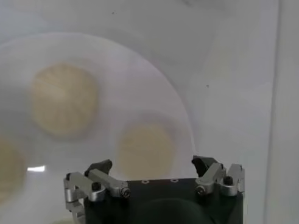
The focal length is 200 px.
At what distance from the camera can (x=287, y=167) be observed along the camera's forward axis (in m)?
0.401

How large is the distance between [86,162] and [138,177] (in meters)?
0.075

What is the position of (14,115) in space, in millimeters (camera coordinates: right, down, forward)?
(-158, 4, 227)

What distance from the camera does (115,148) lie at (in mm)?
273

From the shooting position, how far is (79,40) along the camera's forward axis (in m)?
0.248

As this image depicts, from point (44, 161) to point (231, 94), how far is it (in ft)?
1.034

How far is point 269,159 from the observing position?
38.4 cm

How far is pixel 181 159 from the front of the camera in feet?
1.013

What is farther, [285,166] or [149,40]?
[285,166]

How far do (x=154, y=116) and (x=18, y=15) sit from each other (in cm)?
21.7

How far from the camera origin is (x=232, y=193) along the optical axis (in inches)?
5.83

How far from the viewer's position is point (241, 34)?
38.5cm

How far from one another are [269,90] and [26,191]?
43.7 cm

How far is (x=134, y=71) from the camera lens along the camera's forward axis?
0.912 feet

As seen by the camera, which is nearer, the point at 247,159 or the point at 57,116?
the point at 57,116

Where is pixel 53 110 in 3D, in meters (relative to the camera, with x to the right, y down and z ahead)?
(-0.119, -0.002, 0.244)

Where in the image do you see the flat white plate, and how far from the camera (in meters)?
(147, 92), 0.287 meters

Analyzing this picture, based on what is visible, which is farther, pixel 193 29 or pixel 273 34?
pixel 273 34
